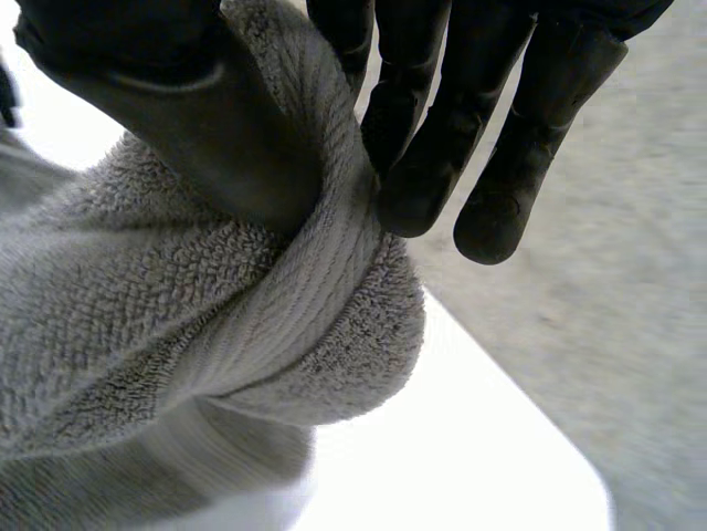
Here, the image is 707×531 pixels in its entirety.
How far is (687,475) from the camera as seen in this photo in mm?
606

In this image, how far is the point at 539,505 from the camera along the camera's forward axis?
499 millimetres

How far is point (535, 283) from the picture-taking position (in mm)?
666

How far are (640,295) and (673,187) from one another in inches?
5.93

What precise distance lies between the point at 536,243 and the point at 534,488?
1.101 ft

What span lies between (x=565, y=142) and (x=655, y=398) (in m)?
0.386

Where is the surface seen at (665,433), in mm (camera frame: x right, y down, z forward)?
(448, 243, 611)

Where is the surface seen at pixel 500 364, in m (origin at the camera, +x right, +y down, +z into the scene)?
(0.246, 0.167, 0.707)

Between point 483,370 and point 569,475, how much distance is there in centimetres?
17.7

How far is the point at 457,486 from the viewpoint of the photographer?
0.439 metres

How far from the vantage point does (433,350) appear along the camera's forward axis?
627 millimetres

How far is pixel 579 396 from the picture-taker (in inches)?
25.96

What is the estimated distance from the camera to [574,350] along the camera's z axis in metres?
0.652

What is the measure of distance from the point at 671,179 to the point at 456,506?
1.608ft

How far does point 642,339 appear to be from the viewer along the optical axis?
60.8 cm

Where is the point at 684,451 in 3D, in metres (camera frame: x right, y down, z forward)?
(0.468, 0.266, 0.603)

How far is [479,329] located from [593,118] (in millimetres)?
353

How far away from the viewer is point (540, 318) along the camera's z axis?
2.198 feet
